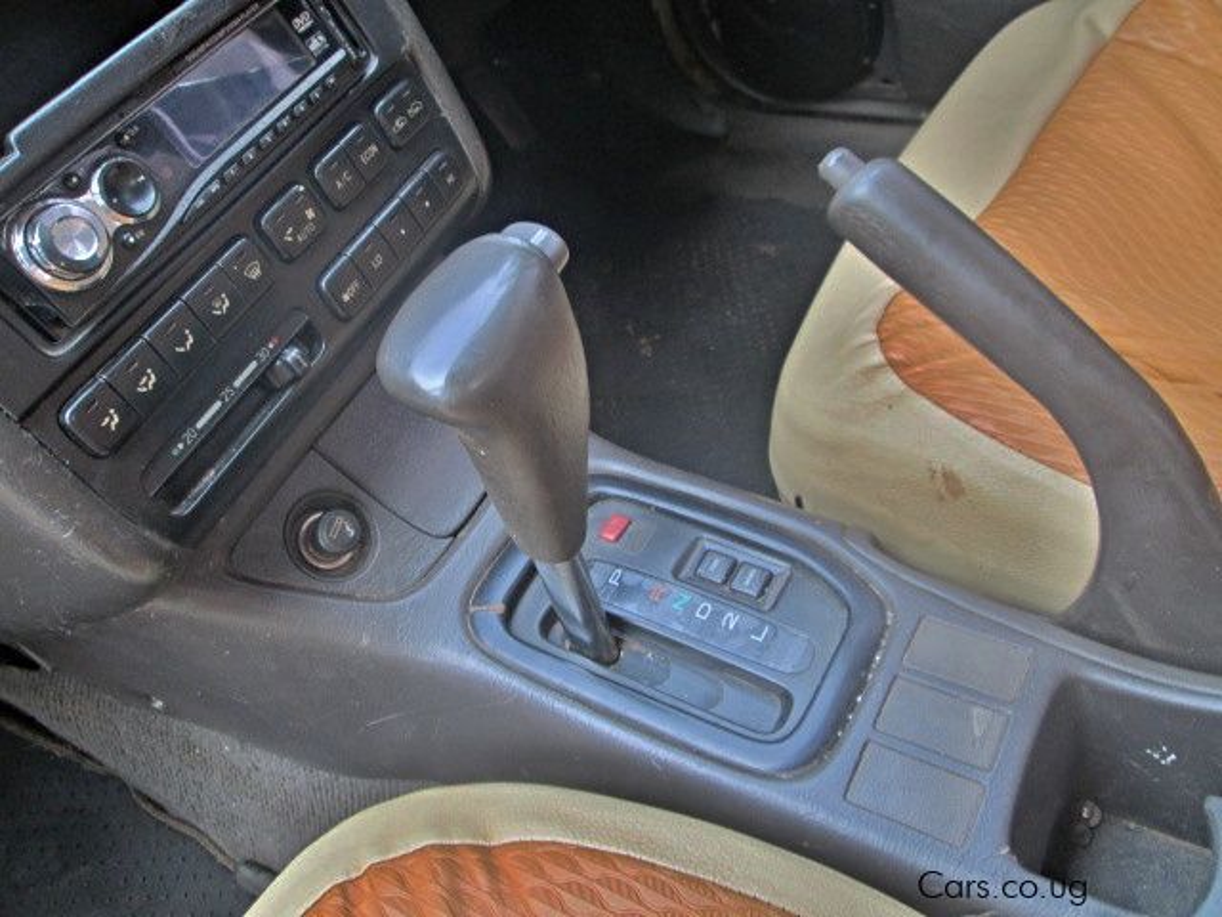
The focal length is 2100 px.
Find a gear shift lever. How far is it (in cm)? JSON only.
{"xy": [512, 400], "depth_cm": 81.8}
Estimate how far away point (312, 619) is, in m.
1.050
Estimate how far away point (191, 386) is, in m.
1.004
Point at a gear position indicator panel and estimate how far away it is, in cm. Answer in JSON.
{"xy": [701, 618], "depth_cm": 102.7}
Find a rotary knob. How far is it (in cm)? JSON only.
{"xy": [67, 241], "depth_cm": 94.0}
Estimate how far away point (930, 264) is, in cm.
87.0
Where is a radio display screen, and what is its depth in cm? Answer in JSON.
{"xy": [230, 88], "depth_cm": 101.2}
